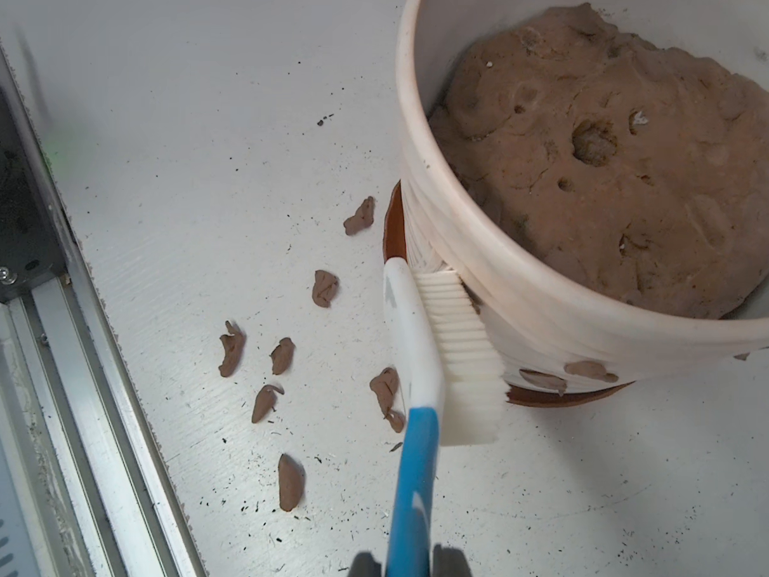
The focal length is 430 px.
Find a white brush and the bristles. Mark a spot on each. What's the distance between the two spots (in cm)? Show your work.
White brush: at (416, 345), depth ≈ 12.1 cm
Bristles: at (462, 353), depth ≈ 12.4 cm
Offset in the image plane ≈ 1.4 cm
Depth offset = 12.4 - 12.1 = 0.3 cm
Distance = √(offset in the image plane² + depth offset²) = √(1.4² + 0.3²) = 1.4 cm
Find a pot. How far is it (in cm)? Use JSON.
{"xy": [567, 325], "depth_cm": 13.0}
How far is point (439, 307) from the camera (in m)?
0.138
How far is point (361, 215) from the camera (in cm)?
32.6
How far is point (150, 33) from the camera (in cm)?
37.3
